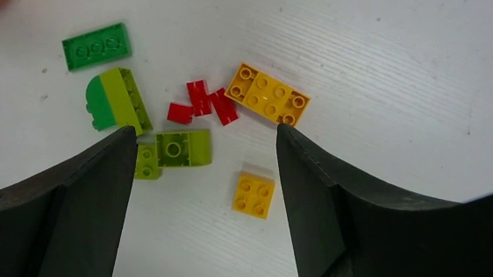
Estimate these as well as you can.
If this shot were displayed unmirrored, unlike a selfie preview, is the lime-and-green stacked brick @ <116, 101> on the right or left of the small yellow brick @ <253, 193>?
Answer:
left
Which way should the camera pan to push the lime-and-green stacked brick @ <116, 101> out of the frame as quickly as possible: left or right?
Answer:
right
